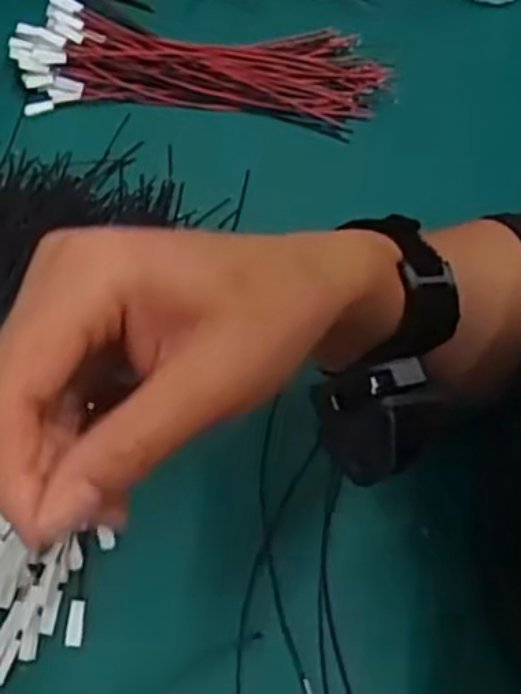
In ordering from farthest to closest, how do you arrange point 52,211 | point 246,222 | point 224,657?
point 246,222, point 52,211, point 224,657

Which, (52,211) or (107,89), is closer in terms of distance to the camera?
(52,211)

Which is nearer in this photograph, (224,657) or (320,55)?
(224,657)

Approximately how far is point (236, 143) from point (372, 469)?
31.8 centimetres

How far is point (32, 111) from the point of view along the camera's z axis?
0.57 meters

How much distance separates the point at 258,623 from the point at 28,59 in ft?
1.29

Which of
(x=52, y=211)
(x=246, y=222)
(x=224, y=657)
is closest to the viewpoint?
(x=224, y=657)

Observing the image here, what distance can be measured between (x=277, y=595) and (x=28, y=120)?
350 mm

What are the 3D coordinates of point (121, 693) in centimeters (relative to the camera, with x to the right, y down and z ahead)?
(-6.3, 15.3, 39.1)

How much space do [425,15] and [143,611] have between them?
506 millimetres

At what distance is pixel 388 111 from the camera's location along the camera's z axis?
604 mm

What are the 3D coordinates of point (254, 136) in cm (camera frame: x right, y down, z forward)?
(-0.5, -14.6, 57.9)

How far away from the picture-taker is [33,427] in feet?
0.73

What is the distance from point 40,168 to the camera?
534 mm

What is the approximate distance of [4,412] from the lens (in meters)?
0.22

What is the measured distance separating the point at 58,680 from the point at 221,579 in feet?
0.28

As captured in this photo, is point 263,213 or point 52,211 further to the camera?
point 263,213

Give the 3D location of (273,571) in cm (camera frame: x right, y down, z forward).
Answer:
(0.6, 10.8, 42.5)

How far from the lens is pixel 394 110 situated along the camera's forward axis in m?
0.60

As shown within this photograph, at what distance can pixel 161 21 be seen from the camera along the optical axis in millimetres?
634

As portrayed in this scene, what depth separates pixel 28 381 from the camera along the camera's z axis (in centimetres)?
21.9

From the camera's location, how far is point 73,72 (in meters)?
0.57

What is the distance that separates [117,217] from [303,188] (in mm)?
135
